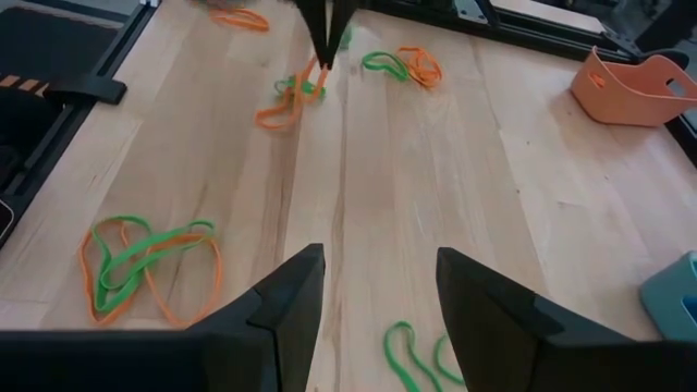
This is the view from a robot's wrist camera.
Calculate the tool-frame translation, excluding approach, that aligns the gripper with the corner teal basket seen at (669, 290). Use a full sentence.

Centering the claw on the corner teal basket means moving it 10.3 inches right and 4.9 inches down.

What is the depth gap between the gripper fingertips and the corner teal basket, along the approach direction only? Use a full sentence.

In the pointing direction, the distance still to close between the jaws and the corner teal basket is 6.2 inches.

